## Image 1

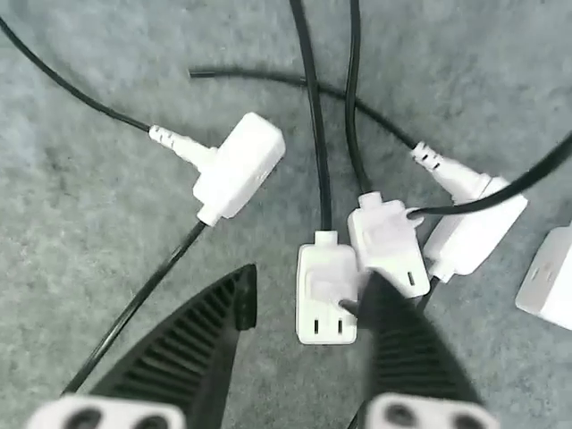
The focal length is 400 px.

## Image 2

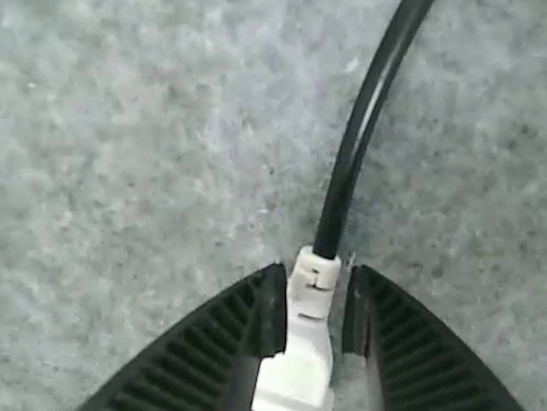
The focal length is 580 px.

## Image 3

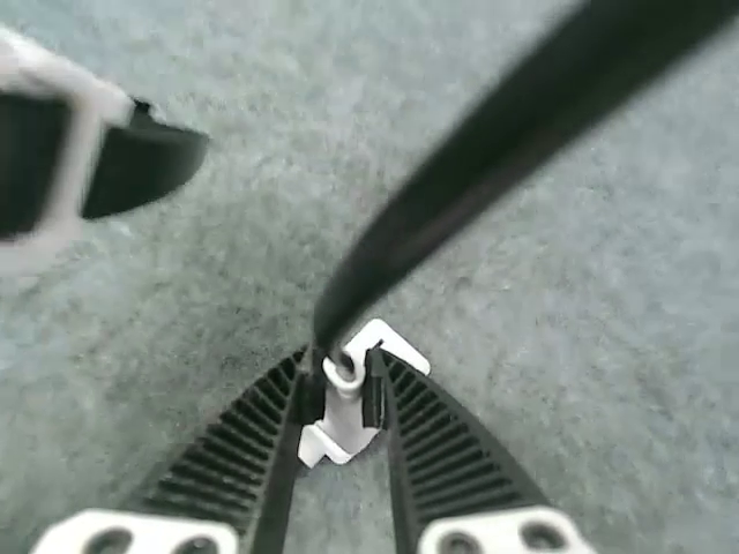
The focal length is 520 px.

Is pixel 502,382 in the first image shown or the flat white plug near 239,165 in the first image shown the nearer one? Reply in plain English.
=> The flat white plug near 239,165 in the first image shown is nearer.
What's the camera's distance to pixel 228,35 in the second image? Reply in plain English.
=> That's 11.7 cm.
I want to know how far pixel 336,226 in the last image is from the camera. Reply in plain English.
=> 24.6 cm or so.
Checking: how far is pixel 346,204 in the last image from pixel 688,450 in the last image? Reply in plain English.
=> About 17.7 cm apart.
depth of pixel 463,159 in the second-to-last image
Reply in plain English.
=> Roughly 12.3 cm from the viewpoint.
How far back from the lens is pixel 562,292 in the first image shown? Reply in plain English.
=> Its depth is about 20.2 cm.
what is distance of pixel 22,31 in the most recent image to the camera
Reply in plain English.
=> Close to 28.0 cm.
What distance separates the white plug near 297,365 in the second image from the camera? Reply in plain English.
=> 13.7 cm.
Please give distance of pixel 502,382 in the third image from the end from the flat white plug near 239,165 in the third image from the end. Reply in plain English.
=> Approximately 18.6 cm.
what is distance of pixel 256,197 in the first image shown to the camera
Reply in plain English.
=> 22.0 cm from the camera.
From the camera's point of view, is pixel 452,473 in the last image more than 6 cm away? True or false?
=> True.
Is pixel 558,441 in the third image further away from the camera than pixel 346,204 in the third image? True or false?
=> False.
